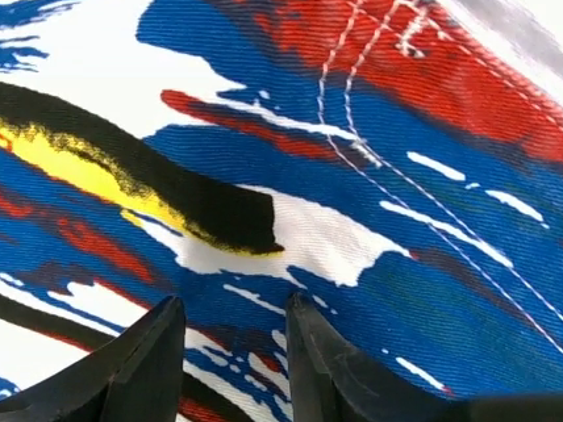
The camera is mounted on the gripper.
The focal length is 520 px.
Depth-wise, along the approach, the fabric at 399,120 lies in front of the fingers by 8 mm.
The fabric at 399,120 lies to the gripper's right.
